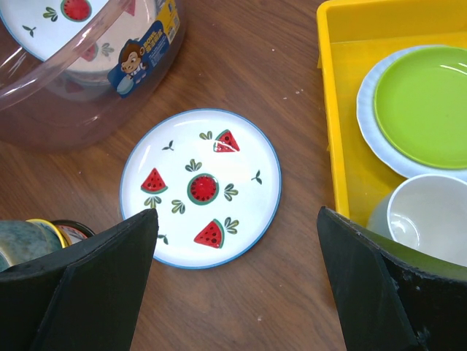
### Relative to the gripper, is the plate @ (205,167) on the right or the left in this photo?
left

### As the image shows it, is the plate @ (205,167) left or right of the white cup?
left

